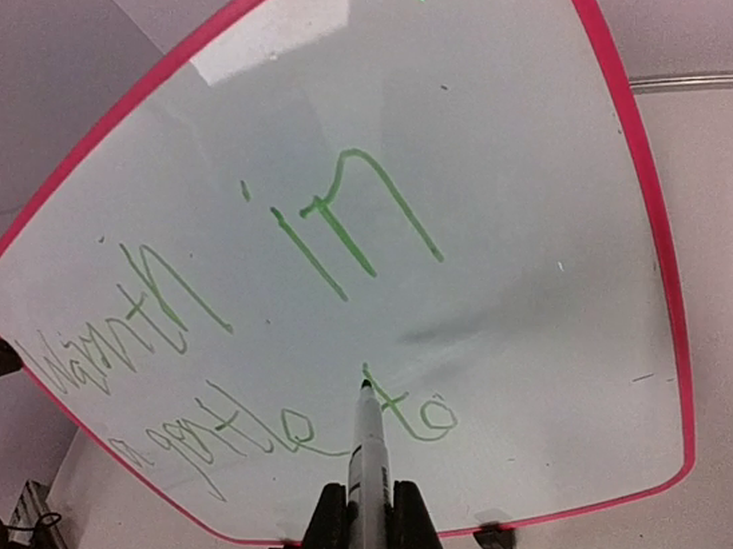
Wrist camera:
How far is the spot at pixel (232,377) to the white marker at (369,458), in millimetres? 112 millimetres.
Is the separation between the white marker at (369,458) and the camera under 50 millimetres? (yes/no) No.
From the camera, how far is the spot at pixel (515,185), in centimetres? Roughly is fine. 13 centimetres.
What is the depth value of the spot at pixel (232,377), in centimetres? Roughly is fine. 20 centimetres.
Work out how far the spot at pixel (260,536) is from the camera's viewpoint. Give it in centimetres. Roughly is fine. 31 centimetres.
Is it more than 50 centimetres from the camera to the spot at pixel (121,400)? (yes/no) No.
